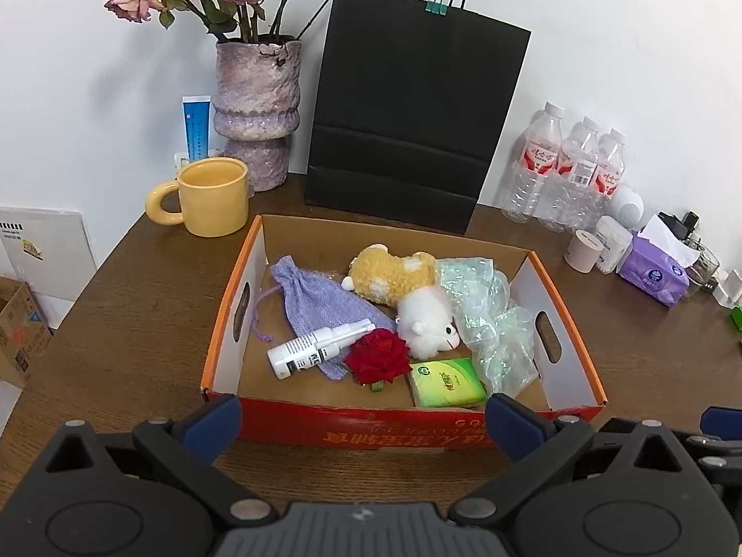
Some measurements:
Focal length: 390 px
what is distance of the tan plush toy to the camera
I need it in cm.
39.4 centimeters
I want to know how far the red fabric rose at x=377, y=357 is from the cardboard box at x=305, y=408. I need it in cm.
10.8 centimeters
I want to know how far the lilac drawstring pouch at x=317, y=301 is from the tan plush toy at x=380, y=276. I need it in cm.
7.0 centimeters
